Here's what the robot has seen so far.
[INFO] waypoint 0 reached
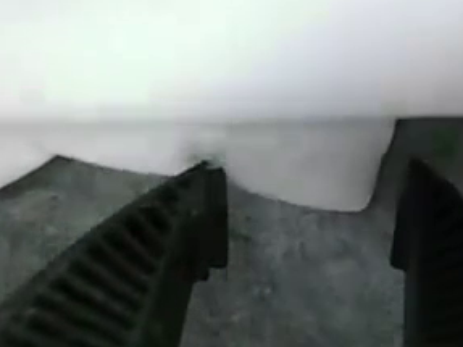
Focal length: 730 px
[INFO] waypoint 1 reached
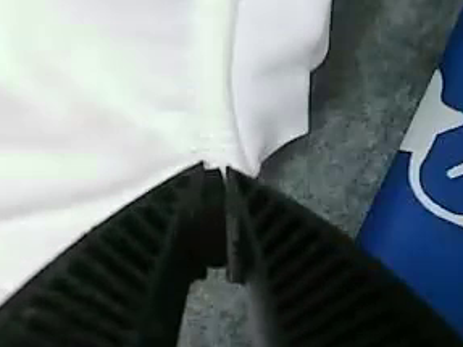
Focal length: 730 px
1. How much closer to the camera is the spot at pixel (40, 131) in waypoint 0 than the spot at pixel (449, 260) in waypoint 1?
0.048 meters.
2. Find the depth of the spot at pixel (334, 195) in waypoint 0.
Approx. 0.132 meters.
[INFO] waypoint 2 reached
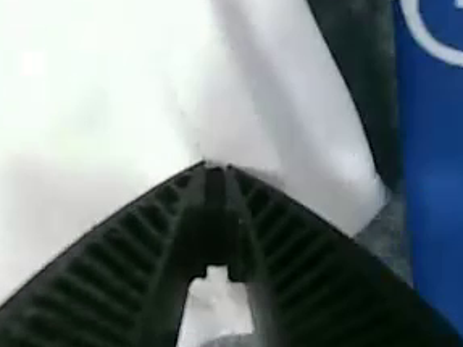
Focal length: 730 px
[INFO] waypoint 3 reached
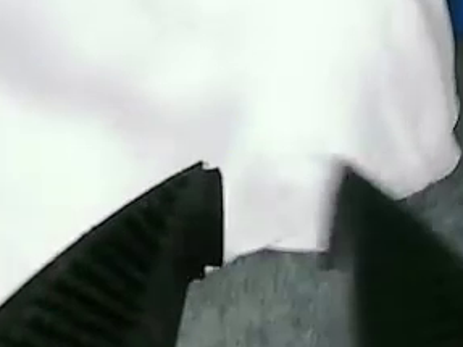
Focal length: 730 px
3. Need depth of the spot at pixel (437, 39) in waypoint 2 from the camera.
Approx. 0.116 meters.
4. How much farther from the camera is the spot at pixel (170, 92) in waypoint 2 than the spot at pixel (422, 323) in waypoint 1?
0.036 meters.
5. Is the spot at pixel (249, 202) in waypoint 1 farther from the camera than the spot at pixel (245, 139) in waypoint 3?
No.
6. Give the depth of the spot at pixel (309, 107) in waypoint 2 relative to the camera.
Approx. 0.128 meters.
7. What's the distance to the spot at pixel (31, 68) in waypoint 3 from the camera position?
Approx. 0.207 meters.
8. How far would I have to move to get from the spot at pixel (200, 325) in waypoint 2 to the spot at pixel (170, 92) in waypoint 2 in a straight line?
Approx. 0.046 meters.
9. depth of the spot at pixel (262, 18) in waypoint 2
Approx. 0.121 meters.
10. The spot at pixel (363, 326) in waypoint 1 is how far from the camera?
Approx. 0.096 meters.
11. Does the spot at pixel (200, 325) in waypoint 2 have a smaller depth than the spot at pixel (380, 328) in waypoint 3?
No.
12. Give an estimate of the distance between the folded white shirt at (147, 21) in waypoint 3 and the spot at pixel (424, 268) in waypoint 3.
Approx. 0.124 meters.
